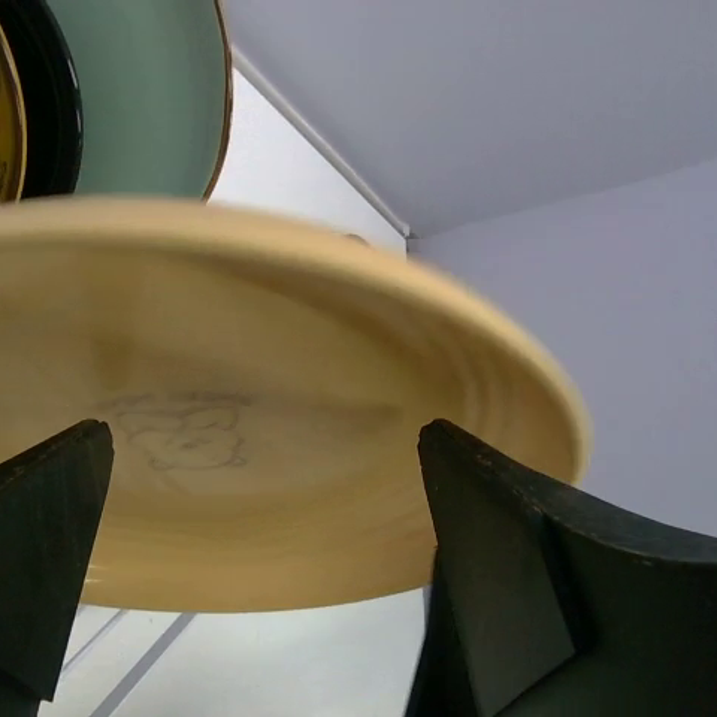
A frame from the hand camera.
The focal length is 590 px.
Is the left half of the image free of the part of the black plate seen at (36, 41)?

No

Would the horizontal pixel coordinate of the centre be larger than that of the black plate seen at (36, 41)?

Yes

